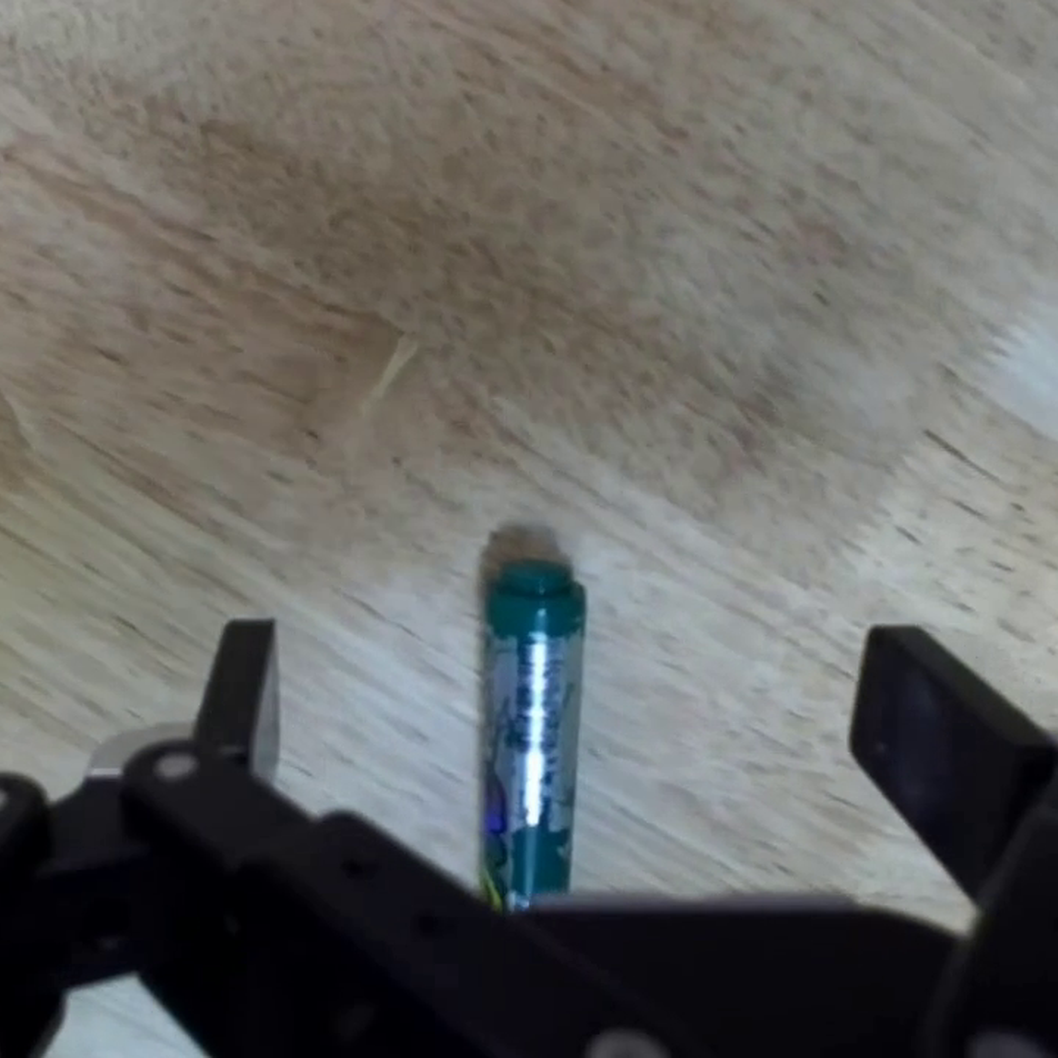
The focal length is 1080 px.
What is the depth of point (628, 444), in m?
0.216
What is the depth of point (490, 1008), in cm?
7.4
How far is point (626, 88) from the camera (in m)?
0.204
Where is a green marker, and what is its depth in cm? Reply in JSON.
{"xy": [534, 735], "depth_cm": 20.9}
